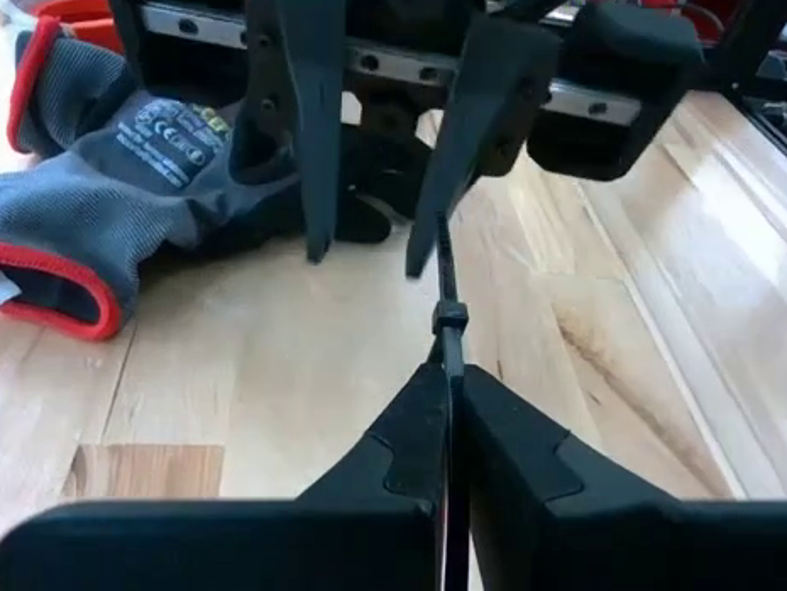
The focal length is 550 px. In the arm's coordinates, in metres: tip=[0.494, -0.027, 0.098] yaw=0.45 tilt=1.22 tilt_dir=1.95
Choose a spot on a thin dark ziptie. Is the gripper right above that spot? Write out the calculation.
Thin dark ziptie: at (449, 329)
Going straight down, the gripper lands at: (387, 574)
Error right in the image ≈ -0.002 m
Error up in the image ≈ 0.007 m
Image right, in the arm's axes = (cos(yaw), sin(yaw)) = (cos(0.45), sin(0.45)) = (0.900, 0.435)
Image up, in the arm's axes = (-sin(yaw), cos(yaw)) = (-0.435, 0.900)
Move = error right * image right + error up * image up = -0.002 * (0.900, 0.435) + 0.007 * (-0.435, 0.900) = (-0.005, 0.005) m
Target = tip + move = (0.494, -0.027) + (-0.005, 0.005) = (0.489, -0.022) m
Length of the move = sqrt((-0.005)^2 + 0.005^2) = 0.007 m
Lined up (within 0.02 m)? 0.007 < 0.02, so yes
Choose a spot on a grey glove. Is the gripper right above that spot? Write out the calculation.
Grey glove: at (109, 160)
Going straight down, the gripper lands at: (387, 574)
Error right in the image ≈ -0.131 m
Error up in the image ≈ 0.145 m
Image right, in the arm's axes = (cos(yaw), sin(yaw)) = (cos(0.45), sin(0.45)) = (0.900, 0.435)
Image up, in the arm's axes = (-sin(yaw), cos(yaw)) = (-0.435, 0.900)
Move = error right * image right + error up * image up = -0.131 * (0.900, 0.435) + 0.145 * (-0.435, 0.900) = (-0.181, 0.074) m
Target = tip + move = (0.494, -0.027) + (-0.181, 0.074) = (0.313, 0.047) m
Length of the move = sqrt((-0.181)^2 + 0.074^2) = 0.196 m
Lined up (within 0.02 m)? 0.196 >= 0.02, so no
